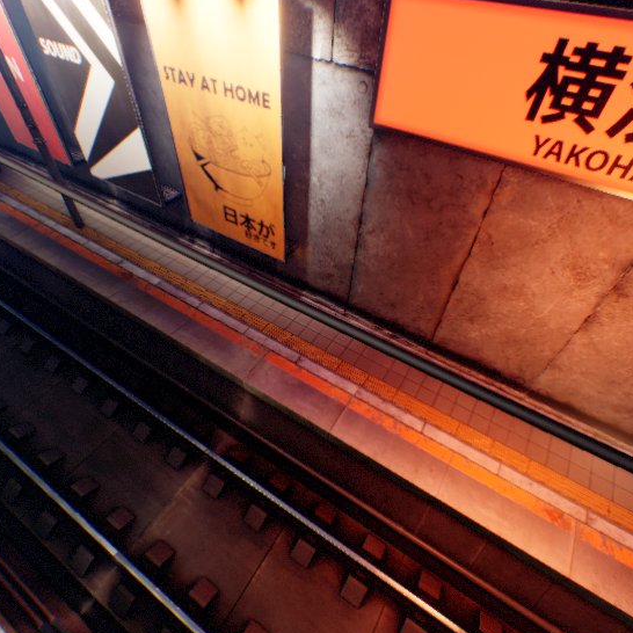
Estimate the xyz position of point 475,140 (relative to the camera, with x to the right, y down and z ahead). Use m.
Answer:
(2.13, -2.35, 4.91)

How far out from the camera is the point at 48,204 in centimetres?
1125

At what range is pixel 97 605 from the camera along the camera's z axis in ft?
19.7

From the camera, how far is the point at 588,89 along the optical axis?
401 cm

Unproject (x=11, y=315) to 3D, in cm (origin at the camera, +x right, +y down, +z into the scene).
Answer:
(-785, -2, 962)

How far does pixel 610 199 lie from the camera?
4627 mm

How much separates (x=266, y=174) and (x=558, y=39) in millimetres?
4397

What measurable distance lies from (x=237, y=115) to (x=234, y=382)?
494 cm

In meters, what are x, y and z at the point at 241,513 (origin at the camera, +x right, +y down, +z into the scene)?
(-1.37, 3.59, 6.84)

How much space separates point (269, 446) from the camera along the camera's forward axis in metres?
7.83

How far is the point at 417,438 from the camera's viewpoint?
6656 mm

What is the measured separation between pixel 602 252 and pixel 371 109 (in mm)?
3799

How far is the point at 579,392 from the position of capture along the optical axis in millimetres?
6593

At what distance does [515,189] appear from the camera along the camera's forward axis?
16.9 feet

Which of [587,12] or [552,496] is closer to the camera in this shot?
[587,12]

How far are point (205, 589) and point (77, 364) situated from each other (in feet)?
18.7

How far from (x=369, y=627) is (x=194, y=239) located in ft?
30.1

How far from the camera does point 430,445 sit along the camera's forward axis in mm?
6577

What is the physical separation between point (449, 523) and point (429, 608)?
1.23 metres

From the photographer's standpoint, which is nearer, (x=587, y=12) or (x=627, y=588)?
(x=587, y=12)

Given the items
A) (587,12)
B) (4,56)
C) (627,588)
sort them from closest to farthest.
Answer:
(587,12), (627,588), (4,56)

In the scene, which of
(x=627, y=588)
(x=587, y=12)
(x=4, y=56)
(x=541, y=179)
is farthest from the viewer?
(x=4, y=56)

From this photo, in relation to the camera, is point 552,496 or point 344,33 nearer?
point 344,33
